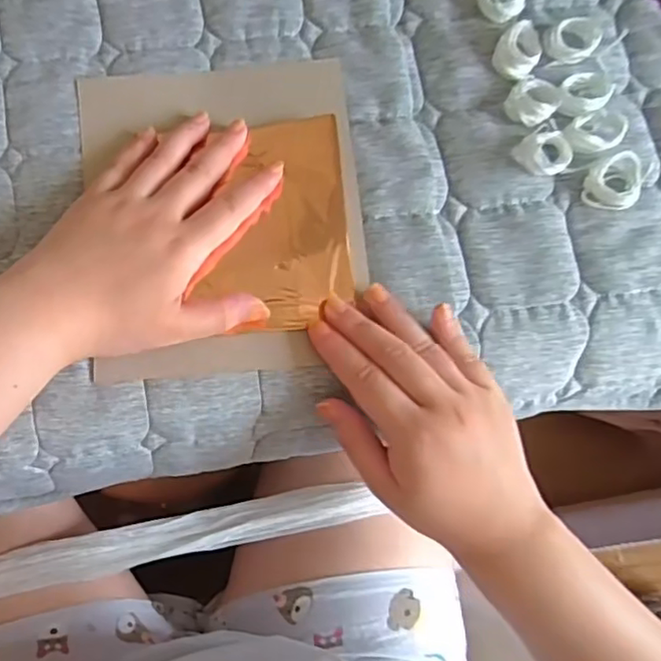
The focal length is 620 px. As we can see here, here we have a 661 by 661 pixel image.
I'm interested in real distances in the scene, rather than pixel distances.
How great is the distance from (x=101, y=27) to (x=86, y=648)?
473 millimetres

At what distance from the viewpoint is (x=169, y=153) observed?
0.37m

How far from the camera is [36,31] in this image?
387 millimetres

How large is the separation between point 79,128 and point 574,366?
338 mm

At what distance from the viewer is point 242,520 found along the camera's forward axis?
1.823 feet

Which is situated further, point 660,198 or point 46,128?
point 660,198

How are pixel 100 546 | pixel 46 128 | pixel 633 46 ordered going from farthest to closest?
pixel 100 546
pixel 633 46
pixel 46 128

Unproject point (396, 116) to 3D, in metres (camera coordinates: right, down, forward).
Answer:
(0.033, -0.129, 0.421)

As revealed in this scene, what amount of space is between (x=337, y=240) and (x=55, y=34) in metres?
0.22

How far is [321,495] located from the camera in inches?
22.04

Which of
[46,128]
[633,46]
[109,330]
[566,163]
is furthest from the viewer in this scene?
[633,46]

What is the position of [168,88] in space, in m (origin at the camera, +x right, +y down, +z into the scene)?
(-0.106, -0.150, 0.396)

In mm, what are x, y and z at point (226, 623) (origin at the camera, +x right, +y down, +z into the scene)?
(-98, 270, 540)

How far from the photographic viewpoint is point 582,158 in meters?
0.43

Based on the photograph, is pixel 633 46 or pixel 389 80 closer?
pixel 389 80

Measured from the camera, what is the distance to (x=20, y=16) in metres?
0.39

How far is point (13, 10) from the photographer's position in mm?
387

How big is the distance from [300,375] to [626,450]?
3.142ft

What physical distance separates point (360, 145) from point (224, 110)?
0.09 meters

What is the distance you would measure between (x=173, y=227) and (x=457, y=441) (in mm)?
192

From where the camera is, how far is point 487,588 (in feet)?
1.24

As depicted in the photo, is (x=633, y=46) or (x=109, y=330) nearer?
(x=109, y=330)

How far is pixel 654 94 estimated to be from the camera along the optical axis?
18.12 inches
